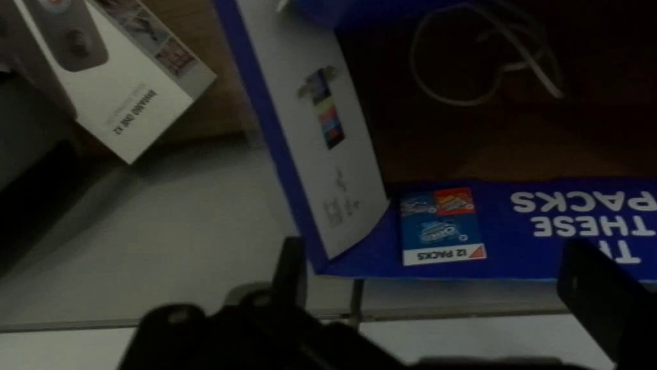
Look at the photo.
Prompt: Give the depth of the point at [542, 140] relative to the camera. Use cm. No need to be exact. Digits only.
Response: 36

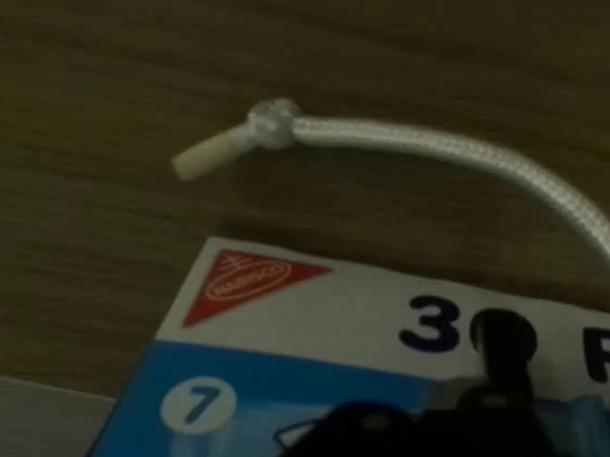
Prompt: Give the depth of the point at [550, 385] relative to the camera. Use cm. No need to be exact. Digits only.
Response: 18

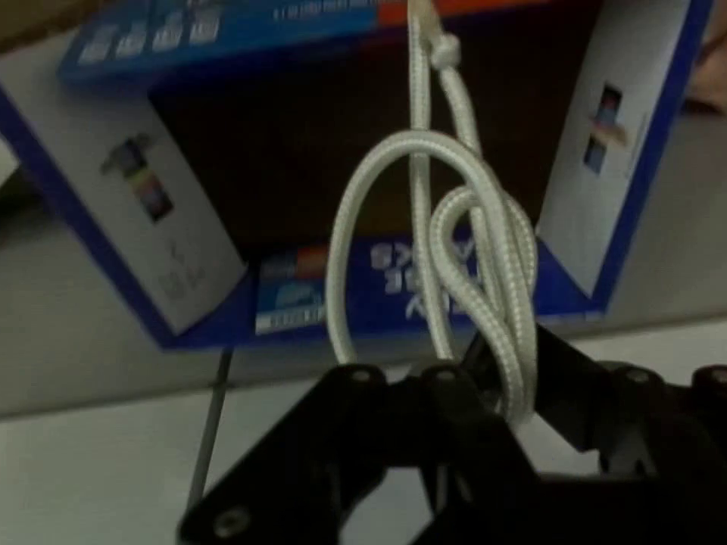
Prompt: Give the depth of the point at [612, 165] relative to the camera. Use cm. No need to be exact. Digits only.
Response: 25

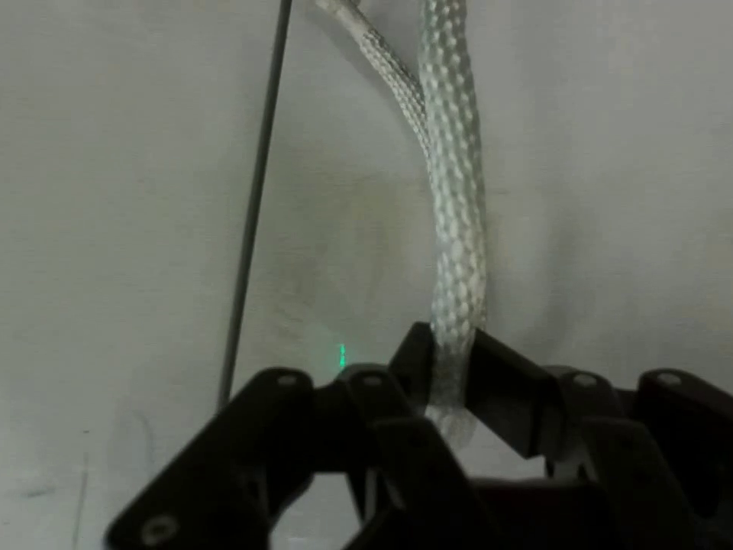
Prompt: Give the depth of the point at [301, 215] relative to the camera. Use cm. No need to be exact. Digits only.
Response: 28

